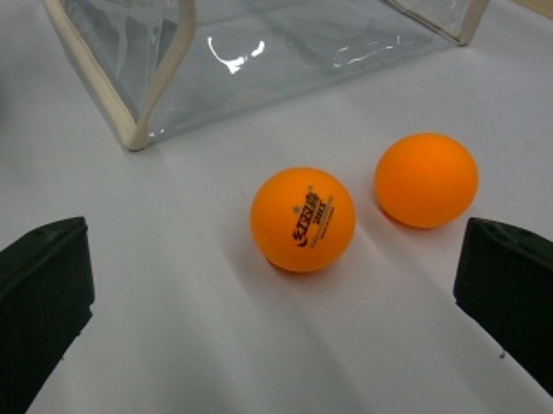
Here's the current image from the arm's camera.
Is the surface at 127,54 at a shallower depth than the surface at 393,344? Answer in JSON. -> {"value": false}
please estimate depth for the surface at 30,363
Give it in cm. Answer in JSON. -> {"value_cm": 5.9}
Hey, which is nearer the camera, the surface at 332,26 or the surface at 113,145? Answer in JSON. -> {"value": "surface at 113,145"}
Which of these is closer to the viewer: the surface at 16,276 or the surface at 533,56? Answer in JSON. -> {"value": "surface at 16,276"}
